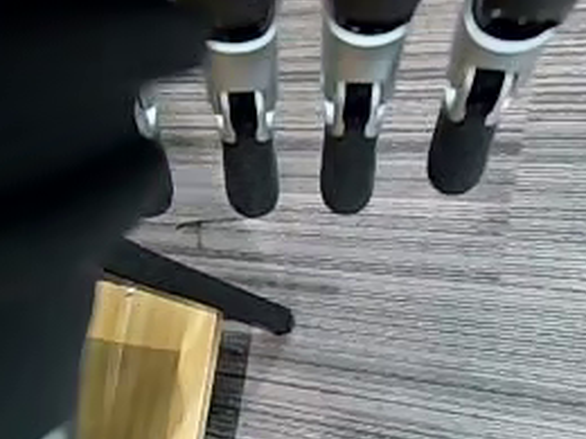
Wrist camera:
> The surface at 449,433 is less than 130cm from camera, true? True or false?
True.
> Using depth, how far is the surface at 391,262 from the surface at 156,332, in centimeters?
Around 21cm.
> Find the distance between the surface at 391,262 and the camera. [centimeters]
Around 61cm.
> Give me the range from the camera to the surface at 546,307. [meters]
Around 0.57m.
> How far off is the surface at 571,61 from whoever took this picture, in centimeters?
Around 62cm.
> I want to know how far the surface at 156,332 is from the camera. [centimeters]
Around 55cm.
